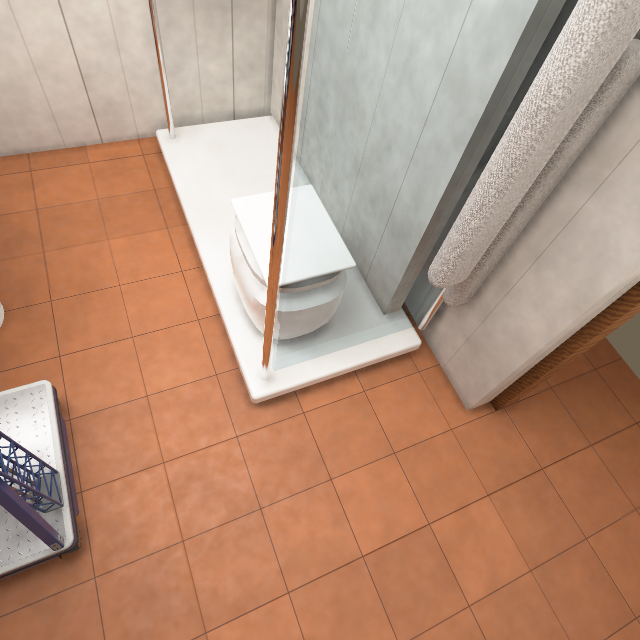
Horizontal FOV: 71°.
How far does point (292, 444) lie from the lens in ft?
6.196

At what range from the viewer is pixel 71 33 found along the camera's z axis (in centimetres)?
215.0

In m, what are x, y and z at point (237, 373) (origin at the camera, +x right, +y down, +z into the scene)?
(-0.370, 0.240, 2.020)

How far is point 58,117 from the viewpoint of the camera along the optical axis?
2.443 metres

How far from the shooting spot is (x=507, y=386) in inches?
77.35

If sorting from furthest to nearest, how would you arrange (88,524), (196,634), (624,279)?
(88,524)
(196,634)
(624,279)

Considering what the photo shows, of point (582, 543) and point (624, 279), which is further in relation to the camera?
point (582, 543)

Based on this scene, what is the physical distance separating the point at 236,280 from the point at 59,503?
1030 millimetres

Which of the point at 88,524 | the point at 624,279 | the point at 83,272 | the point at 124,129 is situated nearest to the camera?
the point at 624,279

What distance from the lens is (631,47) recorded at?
1.007 meters

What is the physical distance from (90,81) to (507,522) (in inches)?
114.42

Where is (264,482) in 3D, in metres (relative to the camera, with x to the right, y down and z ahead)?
(-0.221, 0.646, 1.793)

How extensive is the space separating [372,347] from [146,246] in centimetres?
126.2

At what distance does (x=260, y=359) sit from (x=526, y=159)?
50.37 inches

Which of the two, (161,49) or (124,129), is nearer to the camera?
(161,49)

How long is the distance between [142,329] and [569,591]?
206.9cm

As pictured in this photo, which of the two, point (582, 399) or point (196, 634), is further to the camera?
point (582, 399)

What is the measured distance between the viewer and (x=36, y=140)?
2.498 metres

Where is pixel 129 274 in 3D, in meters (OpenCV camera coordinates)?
(-0.935, -0.223, 2.212)

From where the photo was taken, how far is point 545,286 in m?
1.480

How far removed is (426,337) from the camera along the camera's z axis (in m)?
2.245

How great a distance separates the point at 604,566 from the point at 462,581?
2.005 ft

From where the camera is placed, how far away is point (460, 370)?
2.051 meters
